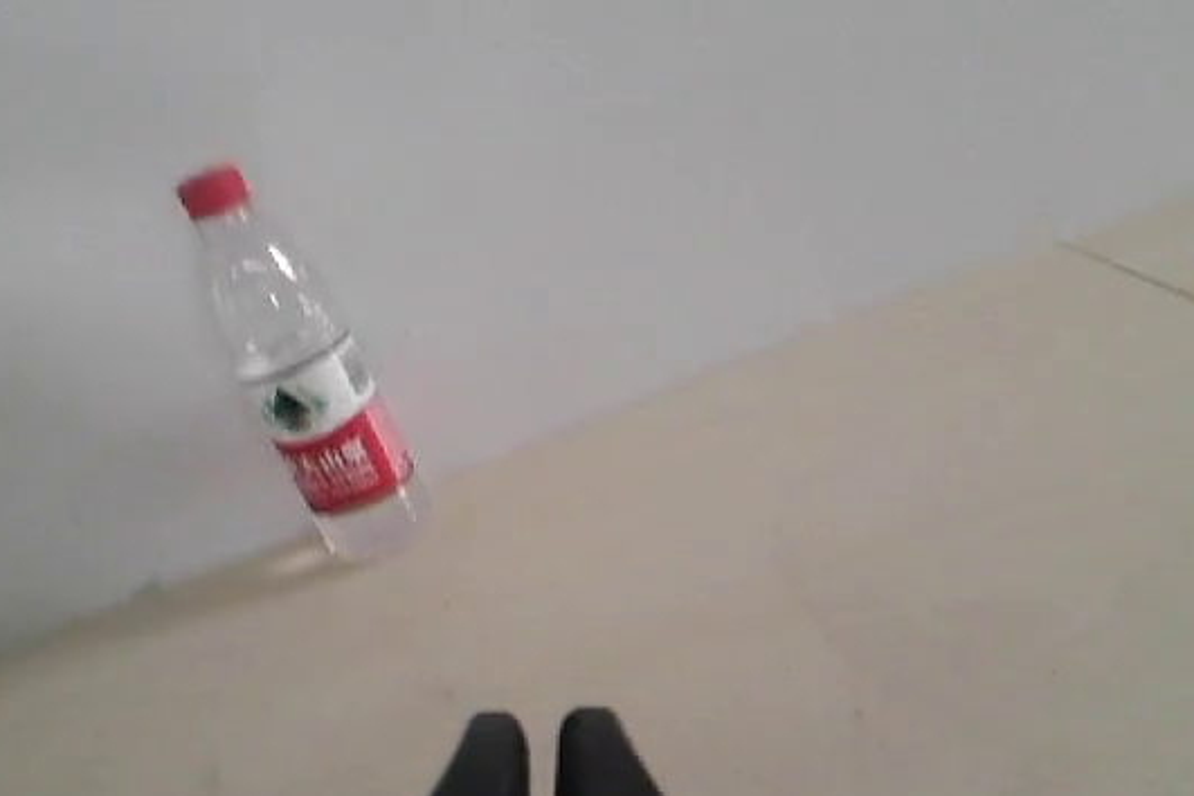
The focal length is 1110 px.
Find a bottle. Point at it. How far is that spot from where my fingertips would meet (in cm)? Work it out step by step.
Where the fingertips would meet: pixel (540, 788), depth ~ 12.0 cm
Bottle: pixel (306, 381), depth ~ 56.7 cm
Ahead = object depth - fingertip depth = 56.7 - 12.0 = 44.7 cm
Right of the fingertips ~ -12.1 cm
Down from the fingertips ~ -9.0 cm
Straight-line distance = sqrt(ahead**2 + right**2 + down**2) = sqrt(44.7**2 + (-12.1)**2 + (-9.0)**2) = 47.2 cm
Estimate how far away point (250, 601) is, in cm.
64.1
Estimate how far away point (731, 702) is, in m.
0.428
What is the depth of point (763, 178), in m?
0.625
